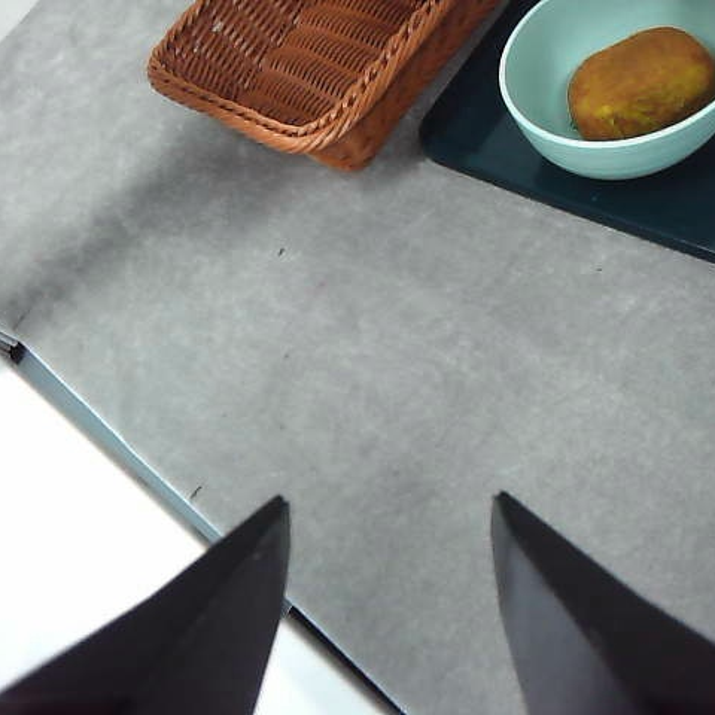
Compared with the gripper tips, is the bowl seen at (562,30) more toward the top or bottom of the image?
The bowl seen at (562,30) is nearer the top of the image than the gripper tips.
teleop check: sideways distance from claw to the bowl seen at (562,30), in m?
Should be 0.094 meters to the right.
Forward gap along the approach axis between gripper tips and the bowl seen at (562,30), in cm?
About 29.9 centimeters along the axis.
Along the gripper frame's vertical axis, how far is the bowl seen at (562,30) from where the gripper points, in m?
Move 0.104 meters up.
